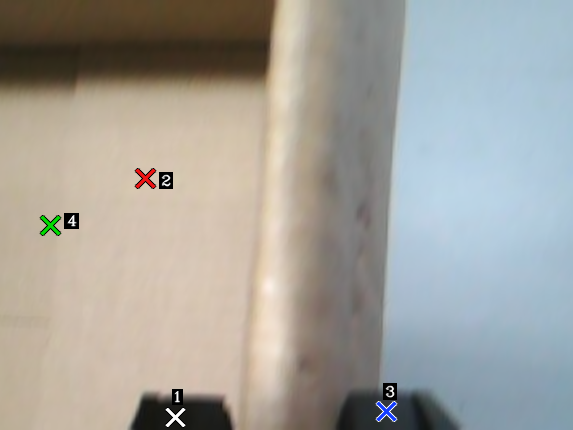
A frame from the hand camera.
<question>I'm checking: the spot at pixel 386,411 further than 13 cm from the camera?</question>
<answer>No.</answer>
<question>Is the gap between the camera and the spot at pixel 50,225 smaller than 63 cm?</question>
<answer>Yes.</answer>
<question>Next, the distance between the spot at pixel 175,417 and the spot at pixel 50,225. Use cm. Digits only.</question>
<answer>25.3</answer>
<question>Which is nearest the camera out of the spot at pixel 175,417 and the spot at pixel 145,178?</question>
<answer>spot at pixel 175,417</answer>
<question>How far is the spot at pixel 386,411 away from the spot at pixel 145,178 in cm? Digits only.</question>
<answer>24.5</answer>
